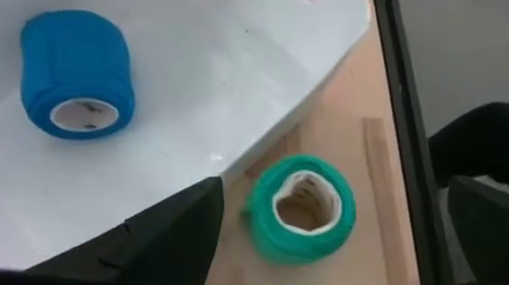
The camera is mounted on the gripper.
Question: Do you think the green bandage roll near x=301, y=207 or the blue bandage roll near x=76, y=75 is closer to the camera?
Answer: The blue bandage roll is nearer.

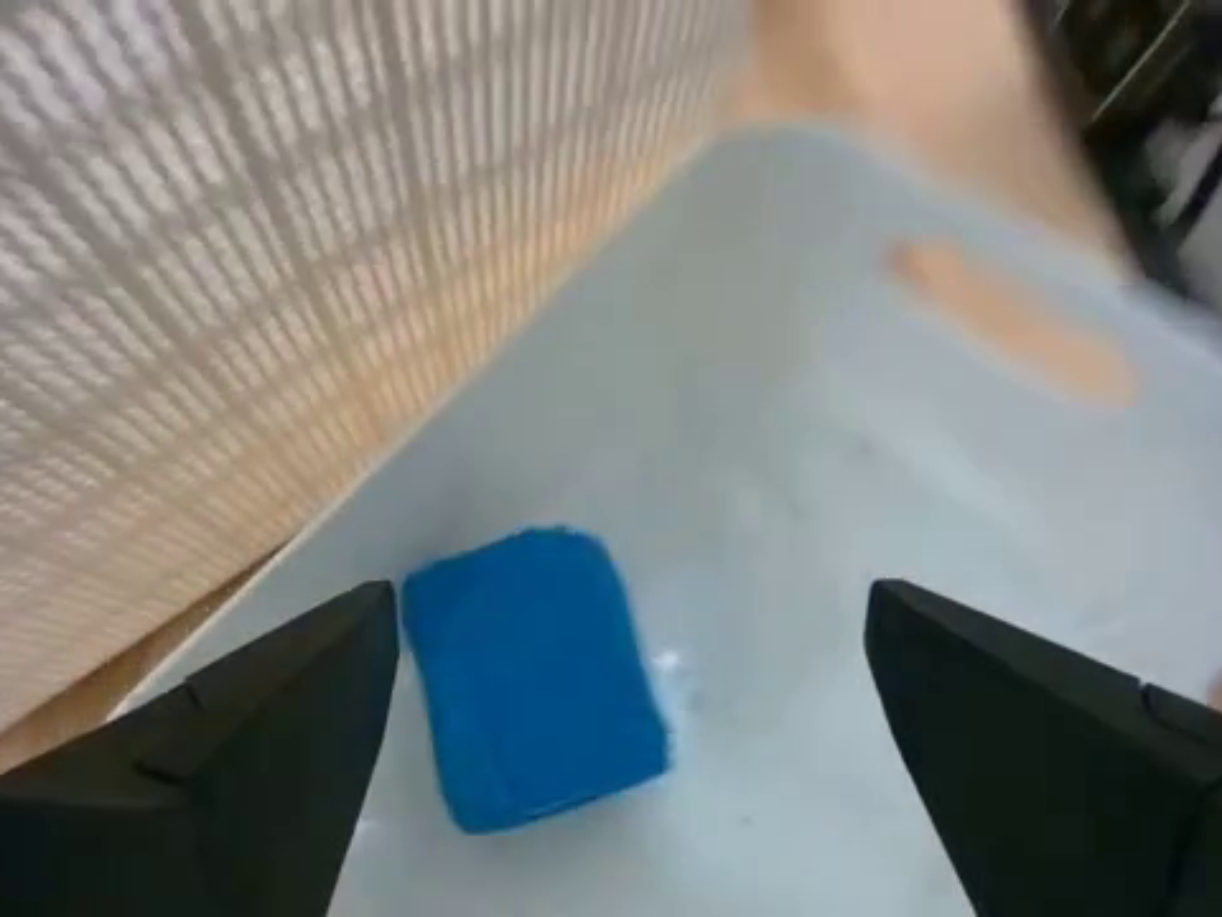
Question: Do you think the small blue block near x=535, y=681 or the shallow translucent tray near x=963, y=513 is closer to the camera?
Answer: The small blue block is nearer.

